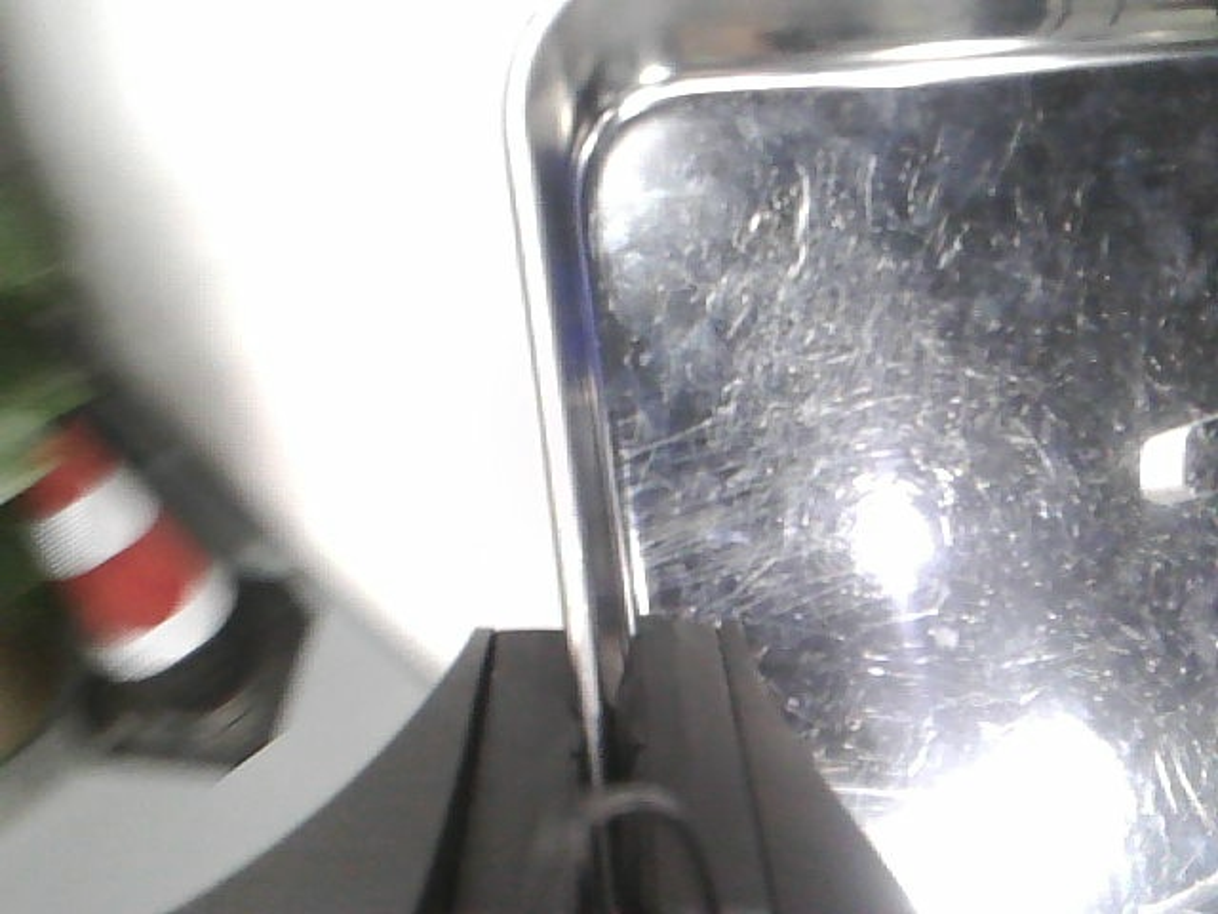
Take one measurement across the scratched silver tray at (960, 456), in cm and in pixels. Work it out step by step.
Actual size ~ 12.8 cm
Edges: (549, 456), (1205, 456)
Size in the image = 1205 - 549 = 656 px
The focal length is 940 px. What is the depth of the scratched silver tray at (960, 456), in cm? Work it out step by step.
Distance from the camera = focal length * actual size / size in the image = 940 * 12.8 / 656 = 18.3 cm
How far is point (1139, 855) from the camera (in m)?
0.176
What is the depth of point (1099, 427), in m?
0.182
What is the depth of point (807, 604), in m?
0.179
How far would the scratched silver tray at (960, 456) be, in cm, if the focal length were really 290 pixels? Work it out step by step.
Distance from the camera = focal length * actual size / size in the image = 290 * 12.8 / 656 = 5.7 cm
